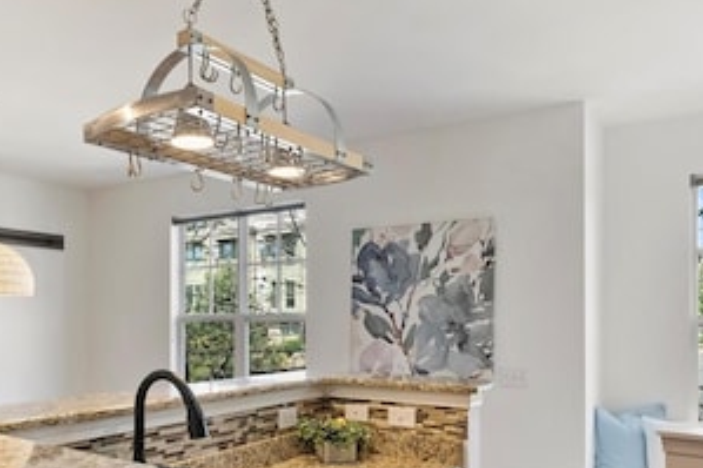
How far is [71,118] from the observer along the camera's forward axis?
3.98 meters

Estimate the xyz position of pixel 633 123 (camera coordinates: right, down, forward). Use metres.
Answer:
(1.71, -0.64, 4.19)

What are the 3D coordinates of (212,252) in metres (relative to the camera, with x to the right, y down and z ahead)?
(-1.18, 0.18, 5.46)

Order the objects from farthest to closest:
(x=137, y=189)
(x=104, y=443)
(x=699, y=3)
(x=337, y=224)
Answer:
(x=137, y=189) > (x=337, y=224) > (x=699, y=3) > (x=104, y=443)

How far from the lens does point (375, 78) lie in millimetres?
3371

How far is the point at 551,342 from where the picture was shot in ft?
12.1

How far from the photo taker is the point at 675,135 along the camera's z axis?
161 inches

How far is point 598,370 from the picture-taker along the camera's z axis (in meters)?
4.01

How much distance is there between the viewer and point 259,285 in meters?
5.15

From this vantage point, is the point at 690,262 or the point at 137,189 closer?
the point at 690,262

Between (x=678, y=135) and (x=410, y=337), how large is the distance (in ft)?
6.53

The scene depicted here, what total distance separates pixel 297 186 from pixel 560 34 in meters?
1.44

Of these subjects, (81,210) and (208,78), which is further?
(81,210)

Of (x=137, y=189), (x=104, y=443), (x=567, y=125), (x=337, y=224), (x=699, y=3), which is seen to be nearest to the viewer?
(x=104, y=443)

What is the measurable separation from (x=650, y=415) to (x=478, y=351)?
1.07m

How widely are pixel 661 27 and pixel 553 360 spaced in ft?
5.73

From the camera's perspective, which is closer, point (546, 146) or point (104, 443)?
point (104, 443)

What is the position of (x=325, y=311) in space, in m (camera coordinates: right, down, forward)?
(-0.19, 0.56, 4.49)

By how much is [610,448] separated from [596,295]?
0.90m

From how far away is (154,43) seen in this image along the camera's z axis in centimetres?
294

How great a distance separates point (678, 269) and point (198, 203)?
3.55 meters

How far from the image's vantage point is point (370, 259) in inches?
171

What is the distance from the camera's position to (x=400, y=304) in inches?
164
